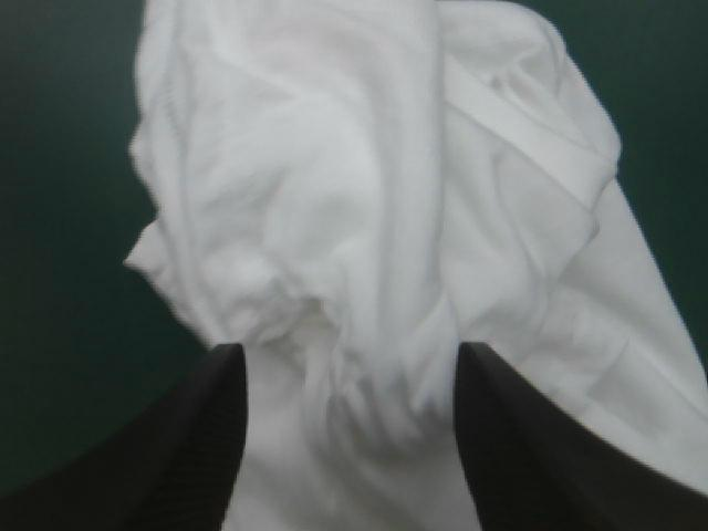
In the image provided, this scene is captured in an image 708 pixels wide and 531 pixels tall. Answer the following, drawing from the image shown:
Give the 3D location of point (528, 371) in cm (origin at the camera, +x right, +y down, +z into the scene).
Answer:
(5.4, 4.0, 16.7)

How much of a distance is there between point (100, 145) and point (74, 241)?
0.123ft

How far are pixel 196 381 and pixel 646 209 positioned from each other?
17.3 centimetres

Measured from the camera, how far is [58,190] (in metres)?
0.206

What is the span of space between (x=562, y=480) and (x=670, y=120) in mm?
174

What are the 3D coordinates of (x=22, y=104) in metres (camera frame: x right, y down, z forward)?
(-0.120, -0.049, 0.204)

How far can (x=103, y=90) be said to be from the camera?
7.97 inches

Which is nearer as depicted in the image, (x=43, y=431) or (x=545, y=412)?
(x=545, y=412)

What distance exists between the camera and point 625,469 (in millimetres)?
72

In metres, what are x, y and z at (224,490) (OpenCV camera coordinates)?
(-0.023, 0.047, 0.103)

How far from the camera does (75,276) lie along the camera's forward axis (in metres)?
0.209

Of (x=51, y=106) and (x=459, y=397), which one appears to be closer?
(x=459, y=397)

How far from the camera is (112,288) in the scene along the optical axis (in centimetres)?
20.5

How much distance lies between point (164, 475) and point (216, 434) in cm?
2.6

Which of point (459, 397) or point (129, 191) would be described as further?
point (129, 191)

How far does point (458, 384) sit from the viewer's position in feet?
0.379

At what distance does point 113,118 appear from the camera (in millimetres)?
203

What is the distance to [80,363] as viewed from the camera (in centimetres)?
20.7

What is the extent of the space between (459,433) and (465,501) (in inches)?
1.89

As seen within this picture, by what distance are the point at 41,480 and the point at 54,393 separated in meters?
0.158

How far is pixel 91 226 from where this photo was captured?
207 millimetres

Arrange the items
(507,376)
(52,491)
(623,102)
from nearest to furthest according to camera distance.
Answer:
(52,491) < (507,376) < (623,102)

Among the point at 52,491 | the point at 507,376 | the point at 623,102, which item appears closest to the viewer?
the point at 52,491
